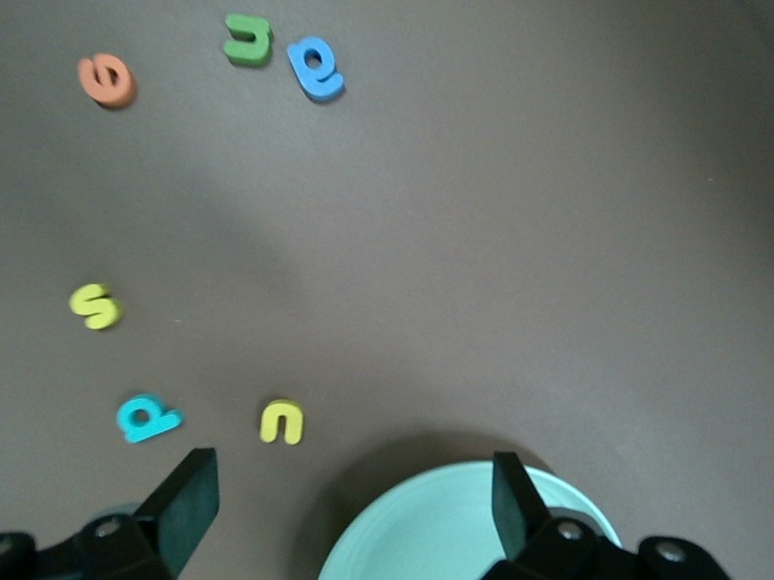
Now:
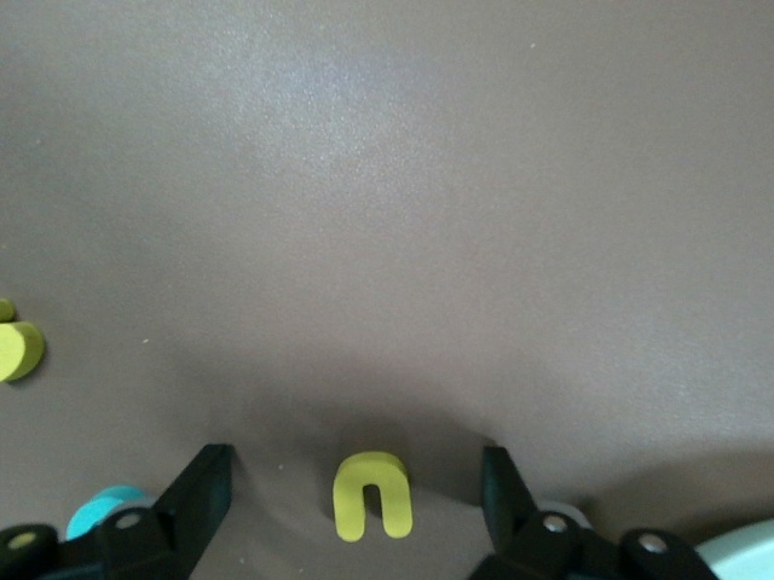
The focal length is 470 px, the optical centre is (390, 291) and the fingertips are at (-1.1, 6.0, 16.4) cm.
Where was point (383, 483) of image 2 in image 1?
[289, 416]
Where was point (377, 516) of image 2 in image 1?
[282, 432]
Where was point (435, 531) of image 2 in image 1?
[312, 444]
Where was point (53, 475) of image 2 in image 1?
[114, 382]
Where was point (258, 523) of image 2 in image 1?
[217, 431]
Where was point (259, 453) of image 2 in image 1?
[226, 392]
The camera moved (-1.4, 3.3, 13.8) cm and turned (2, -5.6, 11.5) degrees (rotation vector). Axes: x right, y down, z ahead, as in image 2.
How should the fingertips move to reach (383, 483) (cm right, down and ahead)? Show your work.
In image 1: (289, 416)
Lens distortion: small, but the point shifts too little to triangulate reliably
Depth ≈ 14.1 cm
Right of the camera = (x - centre x) * depth / focal length = (383 - 390) * 14.1 / 470 = -0.2 cm
Down from the camera = (y - centre y) * depth / focal length = (483 - 291) * 14.1 / 470 = 5.8 cm
From the fingertips = (right, down, depth) - fingertips = (-0.2, 5.8, 14.1) - (-1.1, 6.0, 16.4) = (0.9, -0.2, -2.3) cm
Between the fingers? yes
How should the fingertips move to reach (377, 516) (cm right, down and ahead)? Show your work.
In image 1: (282, 432)
Lens distortion: small
Without the rotation = (282, 432) rotated by (-2, 5.6, -11.5) degrees = (360, 462)
Shift in y = 462 - 516 = -54 px
Pixels from centre = 462 - 291 = 171 px
Depth = (focal length * move down - pixels from centre * move ahead) / shift = (470 * 3.3 - 171 * 13.8) / (-54) = (1551 - 2359.8) / (-54) = -808.8 / (-54) = 15.0 cm
Right of the camera = (x - centre x) * depth / focal length = (377 - 390) * 15.0 / 470 = -0.4 cm
Down from the camera = (y - centre y) * depth / focal length = (516 - 291) * 15.0 / 470 = 7.2 cm
From the fingertips = (right, down, depth) - fingertips = (-0.4, 7.2, 15.0) - (-1.1, 6.0, 16.4) = (0.7, 1.2, -1.4) cm
Between the fingers? maybe
